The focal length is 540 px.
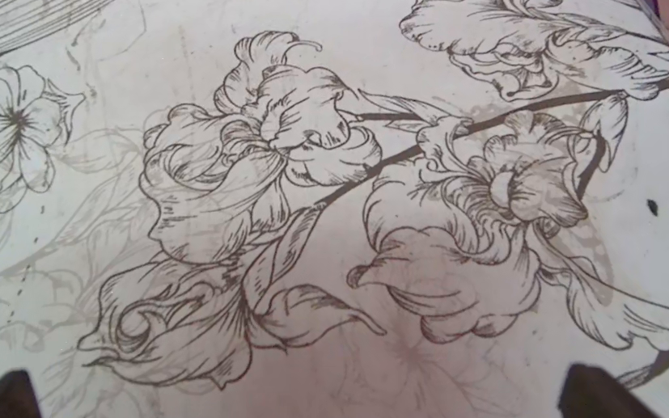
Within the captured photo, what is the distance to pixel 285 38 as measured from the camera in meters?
0.24

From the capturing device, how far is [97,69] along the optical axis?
0.720 feet

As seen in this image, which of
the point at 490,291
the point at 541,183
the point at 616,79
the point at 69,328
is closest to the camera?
the point at 69,328

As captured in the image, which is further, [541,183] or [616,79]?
[616,79]

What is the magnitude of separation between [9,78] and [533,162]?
0.21 metres

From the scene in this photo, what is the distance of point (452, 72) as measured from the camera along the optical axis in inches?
9.36

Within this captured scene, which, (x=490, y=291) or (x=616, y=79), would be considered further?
(x=616, y=79)

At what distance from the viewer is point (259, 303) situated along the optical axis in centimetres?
18.6

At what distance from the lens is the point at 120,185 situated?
198 millimetres

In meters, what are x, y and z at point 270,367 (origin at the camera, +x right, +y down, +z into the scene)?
(-0.020, 0.043, 0.178)

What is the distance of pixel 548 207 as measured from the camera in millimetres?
214

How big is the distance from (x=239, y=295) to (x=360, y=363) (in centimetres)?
4.3

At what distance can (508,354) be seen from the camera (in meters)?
0.19

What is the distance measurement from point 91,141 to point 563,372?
18.0cm

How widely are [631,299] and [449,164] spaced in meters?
0.07

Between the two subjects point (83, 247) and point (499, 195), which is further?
point (499, 195)

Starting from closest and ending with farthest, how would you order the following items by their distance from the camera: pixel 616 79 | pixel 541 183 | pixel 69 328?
pixel 69 328, pixel 541 183, pixel 616 79

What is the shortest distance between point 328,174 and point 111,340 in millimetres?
90

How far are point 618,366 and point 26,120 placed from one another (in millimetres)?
224

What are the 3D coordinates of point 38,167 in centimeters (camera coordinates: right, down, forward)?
(-11.0, -1.5, 19.7)

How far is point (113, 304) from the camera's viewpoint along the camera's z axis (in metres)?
0.18

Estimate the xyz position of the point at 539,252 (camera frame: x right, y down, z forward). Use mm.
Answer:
(72, 12, 205)

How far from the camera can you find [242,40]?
23.4 centimetres
